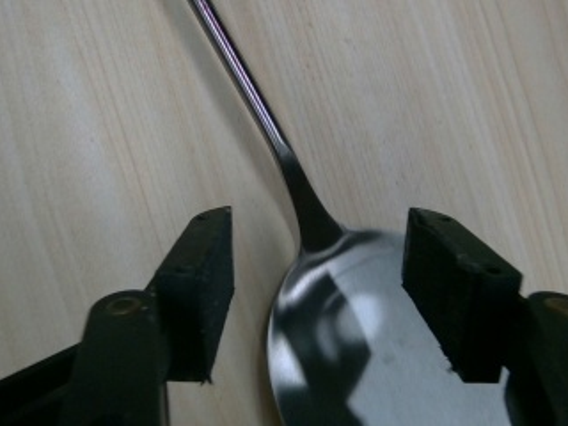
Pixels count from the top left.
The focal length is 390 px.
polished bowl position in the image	<355, 347>
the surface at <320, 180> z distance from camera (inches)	5.6
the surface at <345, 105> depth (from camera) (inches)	5.7
